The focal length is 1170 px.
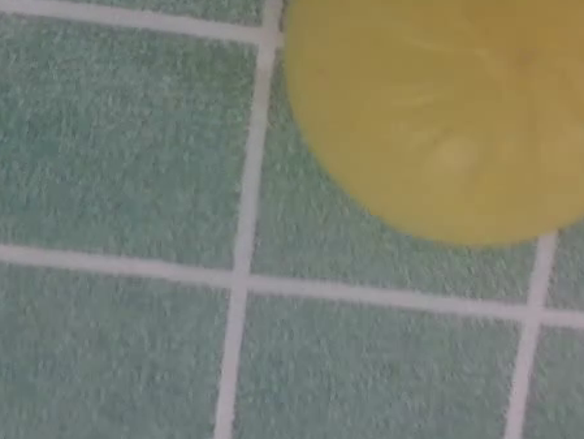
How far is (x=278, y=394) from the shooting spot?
0.193 m

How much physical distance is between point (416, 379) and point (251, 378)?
1.06 inches

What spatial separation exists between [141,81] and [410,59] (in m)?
0.051

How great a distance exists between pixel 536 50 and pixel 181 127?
0.061 m

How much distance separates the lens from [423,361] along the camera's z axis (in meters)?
0.193

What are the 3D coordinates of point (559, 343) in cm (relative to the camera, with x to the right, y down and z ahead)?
(4.4, 2.0, 19.4)

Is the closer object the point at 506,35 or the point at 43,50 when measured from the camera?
the point at 506,35

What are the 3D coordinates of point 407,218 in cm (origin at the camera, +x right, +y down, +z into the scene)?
(1.6, 0.0, 16.2)

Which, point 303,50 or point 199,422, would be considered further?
point 199,422

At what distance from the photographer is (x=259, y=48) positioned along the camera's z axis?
18.3cm

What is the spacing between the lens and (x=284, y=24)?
0.183 m

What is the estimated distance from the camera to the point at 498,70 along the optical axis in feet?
0.487

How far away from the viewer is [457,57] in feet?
0.487

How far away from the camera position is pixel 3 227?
0.186 m

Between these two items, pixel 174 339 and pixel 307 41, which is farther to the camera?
pixel 174 339

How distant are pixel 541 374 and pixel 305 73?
69 mm

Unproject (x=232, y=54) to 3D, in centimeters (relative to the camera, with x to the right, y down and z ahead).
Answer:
(-0.9, -2.6, 18.3)

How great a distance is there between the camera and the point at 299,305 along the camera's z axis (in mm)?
191

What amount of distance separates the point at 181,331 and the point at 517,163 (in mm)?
65

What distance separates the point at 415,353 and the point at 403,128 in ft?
0.174

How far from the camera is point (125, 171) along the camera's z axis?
0.610ft
